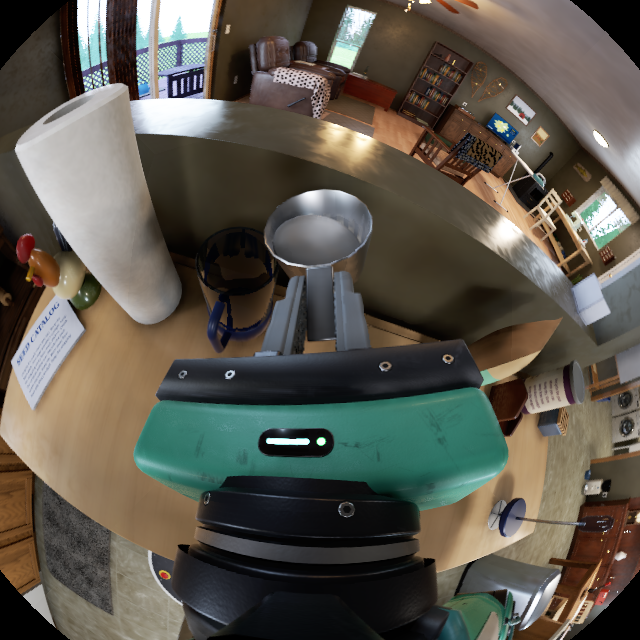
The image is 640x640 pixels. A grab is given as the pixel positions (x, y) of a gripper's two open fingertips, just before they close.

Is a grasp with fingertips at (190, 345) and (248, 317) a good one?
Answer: Yes

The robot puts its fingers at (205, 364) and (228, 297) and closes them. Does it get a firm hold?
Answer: Yes

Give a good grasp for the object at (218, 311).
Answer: [[203, 324], [233, 334]]

